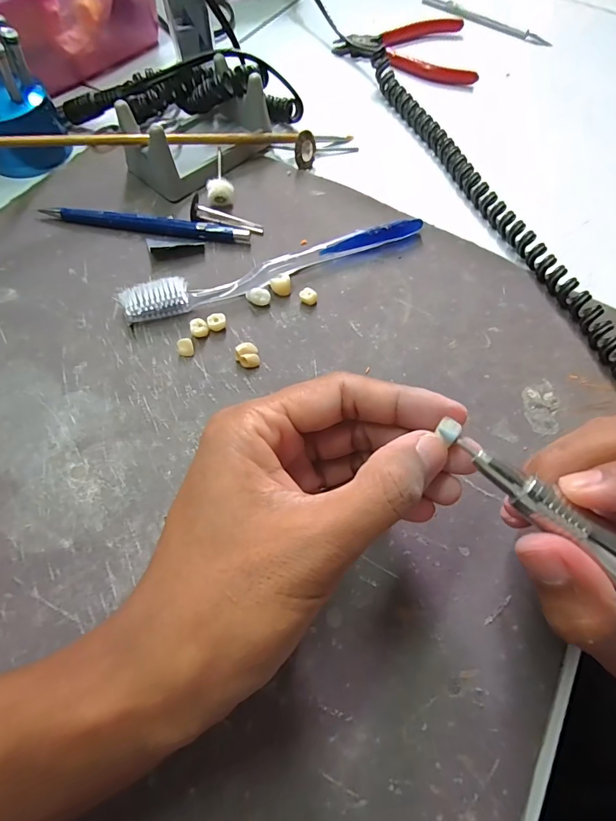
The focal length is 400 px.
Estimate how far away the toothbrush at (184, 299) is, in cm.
24.1
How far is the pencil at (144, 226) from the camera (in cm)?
25.7
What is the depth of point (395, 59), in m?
0.36
